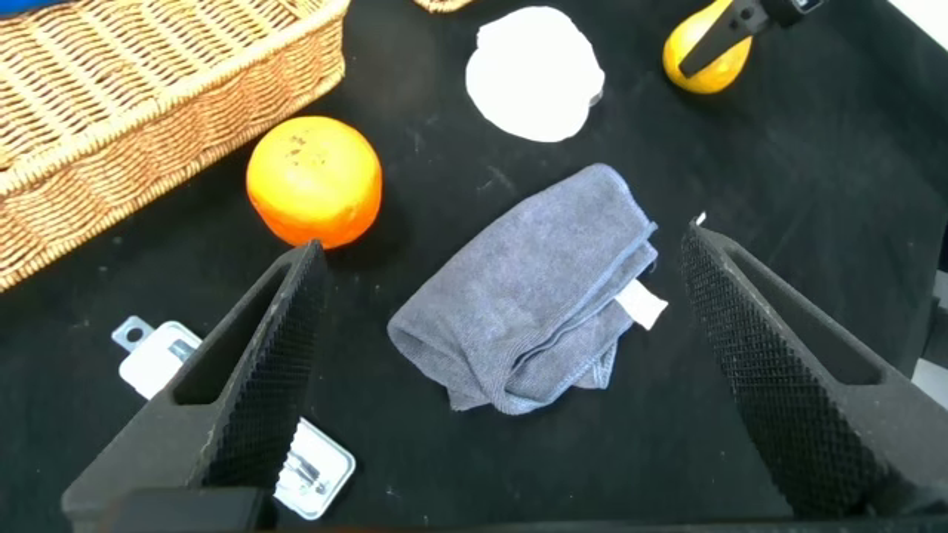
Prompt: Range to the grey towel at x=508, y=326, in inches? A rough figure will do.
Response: Somewhere near 11 inches.

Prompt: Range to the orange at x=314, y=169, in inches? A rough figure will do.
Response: Somewhere near 9 inches.

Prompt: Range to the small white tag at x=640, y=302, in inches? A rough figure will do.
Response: Somewhere near 12 inches.

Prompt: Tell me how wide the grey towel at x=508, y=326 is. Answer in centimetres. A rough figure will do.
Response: About 12 centimetres across.

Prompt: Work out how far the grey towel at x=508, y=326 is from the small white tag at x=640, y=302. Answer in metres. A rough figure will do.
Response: 0.10 metres or so.

